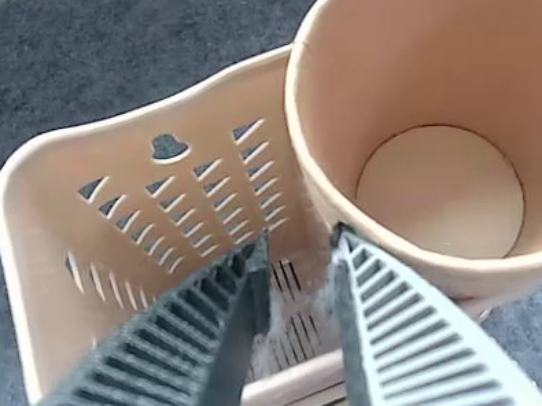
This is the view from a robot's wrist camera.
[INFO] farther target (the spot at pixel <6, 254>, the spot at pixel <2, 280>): the spot at pixel <2, 280>
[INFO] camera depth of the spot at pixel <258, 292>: 12.8 centimetres
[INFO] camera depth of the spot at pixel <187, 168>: 20.0 centimetres
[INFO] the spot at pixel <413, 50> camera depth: 16.0 centimetres
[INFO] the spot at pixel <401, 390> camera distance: 8.7 centimetres
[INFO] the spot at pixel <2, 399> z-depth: 29.7 centimetres
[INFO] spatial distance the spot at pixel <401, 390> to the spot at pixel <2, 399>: 26.1 centimetres
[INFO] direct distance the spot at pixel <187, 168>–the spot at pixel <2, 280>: 16.4 centimetres
